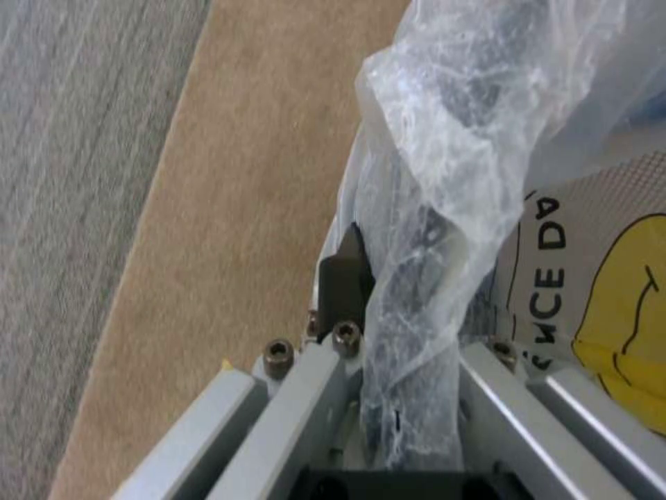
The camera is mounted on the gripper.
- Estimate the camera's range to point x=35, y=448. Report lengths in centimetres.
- 39.5 centimetres
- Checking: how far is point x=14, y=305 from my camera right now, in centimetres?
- 42.8 centimetres
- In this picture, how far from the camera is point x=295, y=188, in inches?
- 16.8 inches
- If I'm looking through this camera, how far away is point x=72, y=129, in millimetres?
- 470 millimetres
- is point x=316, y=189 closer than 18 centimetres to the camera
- no
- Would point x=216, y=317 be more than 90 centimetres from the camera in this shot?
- no
